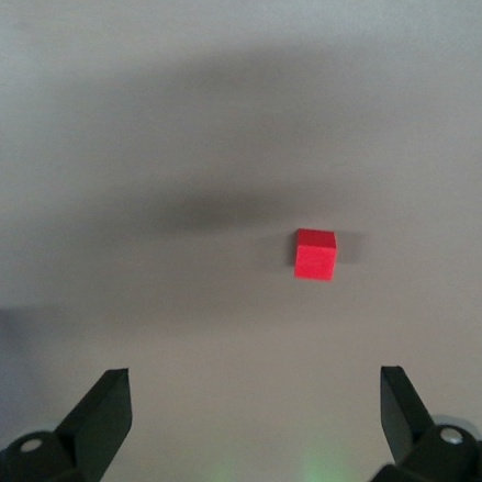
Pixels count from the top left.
the red cube at [316, 250] grasp width ... 0.036 m
